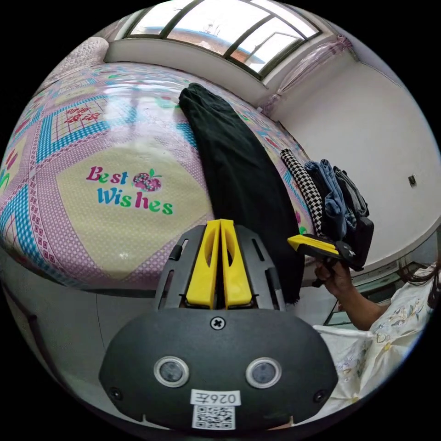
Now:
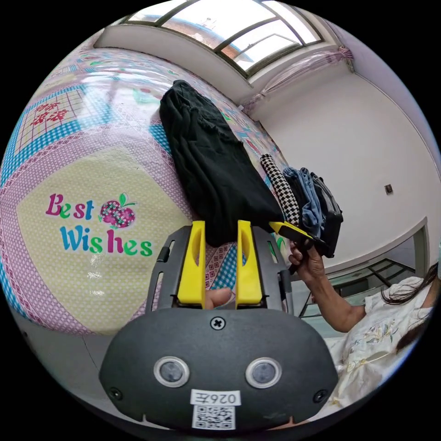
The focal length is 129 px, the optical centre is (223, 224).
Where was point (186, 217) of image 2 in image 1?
[204, 191]
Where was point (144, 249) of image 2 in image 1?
[165, 208]
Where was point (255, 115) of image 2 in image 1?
[275, 116]
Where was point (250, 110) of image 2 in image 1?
[269, 111]
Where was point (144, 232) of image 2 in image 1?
[168, 196]
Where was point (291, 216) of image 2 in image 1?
[314, 207]
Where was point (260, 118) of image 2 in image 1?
[280, 118]
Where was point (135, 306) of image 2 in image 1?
[149, 253]
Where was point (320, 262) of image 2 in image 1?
moved
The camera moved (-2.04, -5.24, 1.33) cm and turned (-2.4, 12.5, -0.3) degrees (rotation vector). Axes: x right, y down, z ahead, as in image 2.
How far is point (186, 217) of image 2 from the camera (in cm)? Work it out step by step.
In image 1: (204, 191)
Lens distortion: small
Without the rotation = (204, 191) rotated by (2.4, -12.5, 0.3) degrees = (174, 183)
Shift in y = 183 - 217 = -34 px
Pixels from centre = 183 - 224 = -41 px
Depth = (focal length * move down - pixels from centre * move ahead) / shift = (129 * (-5.24) - (-41) * 1.33) / (-34) = (-675.96 - (-54.53)) / (-34) = -621.43 / (-34) = 18.3 cm
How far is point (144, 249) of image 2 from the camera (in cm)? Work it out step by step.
In image 1: (165, 208)
Lens distortion: too large to triangulate
Estimated depth ~ 12.1 cm
